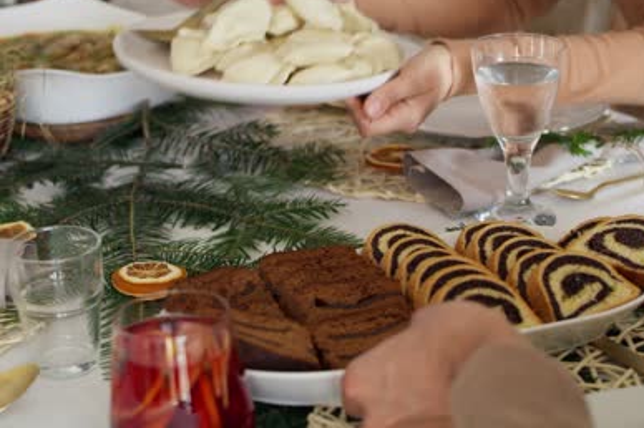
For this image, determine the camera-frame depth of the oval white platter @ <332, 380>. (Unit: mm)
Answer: Roughly 1162 millimeters.
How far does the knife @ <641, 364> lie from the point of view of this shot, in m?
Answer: Roughly 1.254 meters.
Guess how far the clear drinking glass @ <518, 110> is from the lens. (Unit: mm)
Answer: Roughly 1492 millimeters.
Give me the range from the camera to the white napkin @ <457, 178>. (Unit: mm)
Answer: Roughly 1588 millimeters.
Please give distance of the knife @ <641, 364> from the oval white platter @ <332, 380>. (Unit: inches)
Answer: Roughly 9.9 inches.
